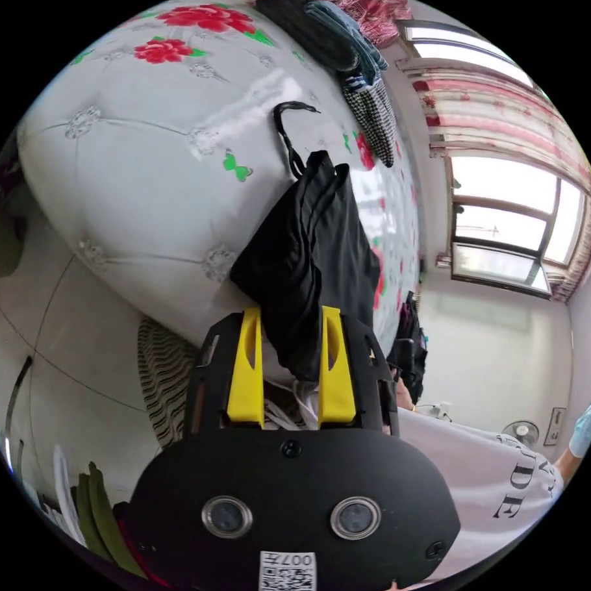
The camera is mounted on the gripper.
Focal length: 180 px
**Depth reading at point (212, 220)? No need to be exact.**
14 centimeters

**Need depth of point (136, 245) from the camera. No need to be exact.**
10 centimeters

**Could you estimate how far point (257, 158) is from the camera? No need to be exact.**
17 centimeters

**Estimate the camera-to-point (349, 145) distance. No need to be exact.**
33 centimeters

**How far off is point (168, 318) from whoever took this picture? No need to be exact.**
14 centimeters

